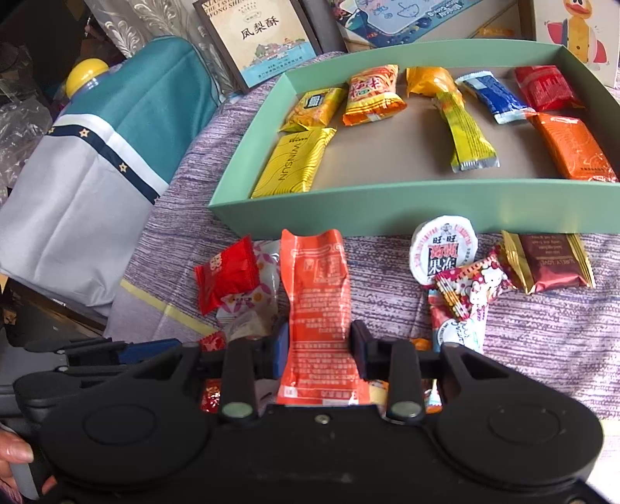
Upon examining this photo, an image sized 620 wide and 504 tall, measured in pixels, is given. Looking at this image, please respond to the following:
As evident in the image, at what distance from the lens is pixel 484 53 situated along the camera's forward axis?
0.236m

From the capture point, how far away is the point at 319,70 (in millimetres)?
318

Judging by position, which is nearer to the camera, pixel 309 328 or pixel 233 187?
pixel 309 328

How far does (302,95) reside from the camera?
35.8cm

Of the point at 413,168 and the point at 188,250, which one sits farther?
the point at 188,250

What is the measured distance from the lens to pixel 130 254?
0.388 meters

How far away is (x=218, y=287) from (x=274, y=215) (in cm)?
7.4

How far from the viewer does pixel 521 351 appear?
14.0cm

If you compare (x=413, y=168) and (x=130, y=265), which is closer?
(x=413, y=168)

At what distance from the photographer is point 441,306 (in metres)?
0.171

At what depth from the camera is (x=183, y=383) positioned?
0.064m

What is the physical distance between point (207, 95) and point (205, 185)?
0.279 metres

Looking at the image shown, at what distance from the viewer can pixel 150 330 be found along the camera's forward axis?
0.889ft

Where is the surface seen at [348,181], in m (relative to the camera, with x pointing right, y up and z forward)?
(0.025, 0.069, 0.257)

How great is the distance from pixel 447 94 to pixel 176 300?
346 millimetres

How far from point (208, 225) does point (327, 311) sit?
0.228 m

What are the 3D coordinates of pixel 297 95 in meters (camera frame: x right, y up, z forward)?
(-0.033, 0.225, 0.359)

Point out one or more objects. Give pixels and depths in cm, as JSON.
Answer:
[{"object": "brown-and-gold bar", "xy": [547, 261], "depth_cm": 14.8}, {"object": "yellow pack", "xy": [296, 164], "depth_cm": 26.4}, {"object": "round jelly cup", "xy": [443, 248], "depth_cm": 16.9}, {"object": "propped pastry box", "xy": [263, 43], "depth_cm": 40.7}, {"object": "green box", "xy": [407, 210], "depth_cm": 18.4}, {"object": "Hello Kitty candy", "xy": [471, 287], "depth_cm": 15.8}]
